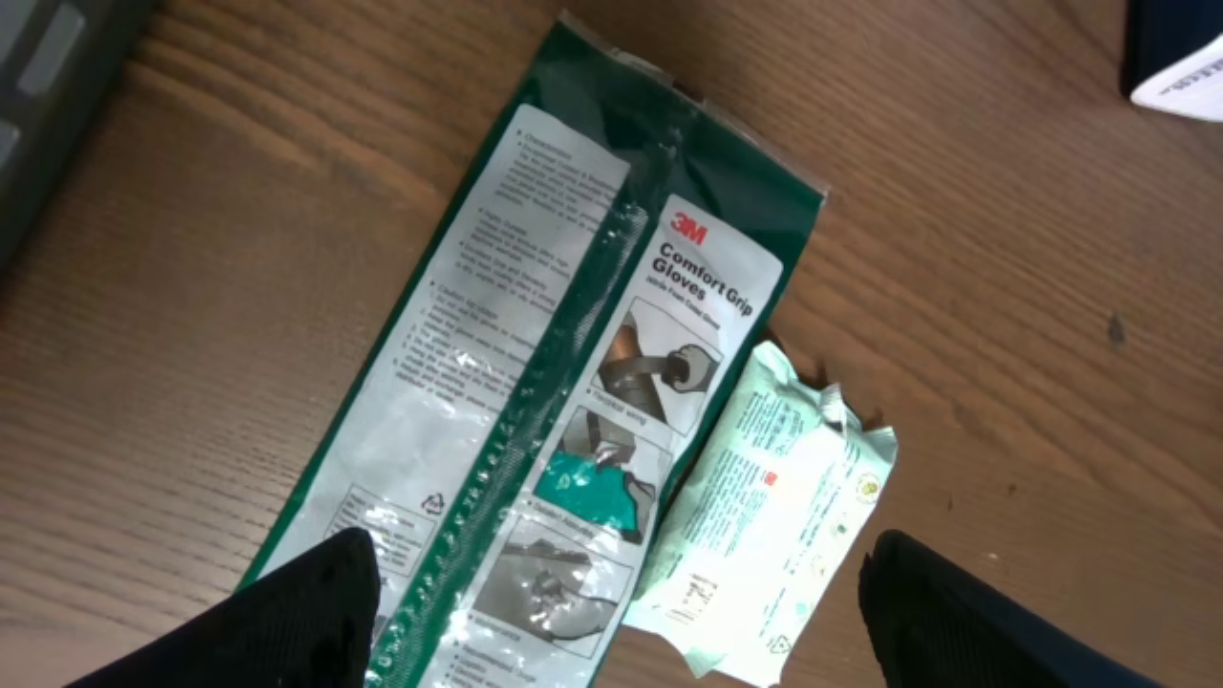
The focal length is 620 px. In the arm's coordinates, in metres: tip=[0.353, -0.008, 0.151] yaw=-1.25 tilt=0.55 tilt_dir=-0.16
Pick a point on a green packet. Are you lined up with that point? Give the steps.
Green packet: pixel (541, 388)
Spot straight below the gripper: (508, 441)
Error right in the image: about 0.012 m
Error up in the image: about 0.020 m
Image right, in the arm's axes = (cos(yaw), sin(yaw)) = (cos(-1.25), sin(-1.25)) = (0.315, -0.949)
Image up, in the arm's axes = (-sin(yaw), cos(yaw)) = (0.949, 0.315)
Move = error right * image right + error up * image up = 0.012 * (0.315, -0.949) + 0.020 * (0.949, 0.315) = (0.023, -0.005) m
Target = tip + move = (0.353, -0.008) + (0.023, -0.005) = (0.376, -0.013) m
Length of the move = sqrt(0.023^2 + (-0.005)^2) = 0.024 m
Lined up (within 0.02 m)? 0.024 >= 0.02, so no
